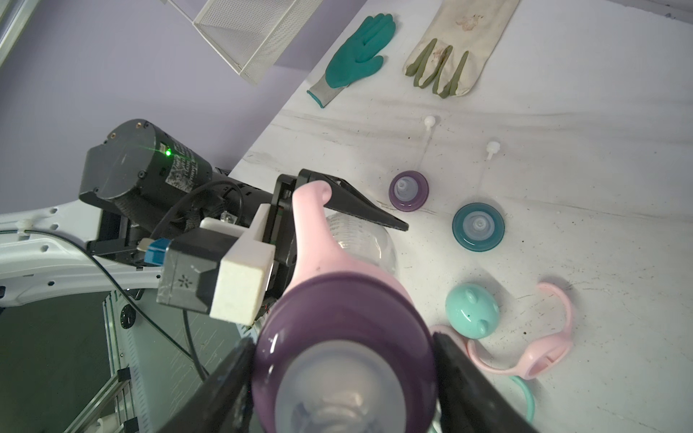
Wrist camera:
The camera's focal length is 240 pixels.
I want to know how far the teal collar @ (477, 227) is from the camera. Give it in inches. 13.7
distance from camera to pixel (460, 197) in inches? 15.5
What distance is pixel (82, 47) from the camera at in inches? 15.7
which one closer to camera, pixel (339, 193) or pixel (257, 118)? pixel (339, 193)
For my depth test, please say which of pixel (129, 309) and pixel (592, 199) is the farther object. pixel (129, 309)
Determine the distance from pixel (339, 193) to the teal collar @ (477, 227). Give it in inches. 10.3
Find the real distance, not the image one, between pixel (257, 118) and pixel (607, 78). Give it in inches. 26.6
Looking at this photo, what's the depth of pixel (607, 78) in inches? 13.5
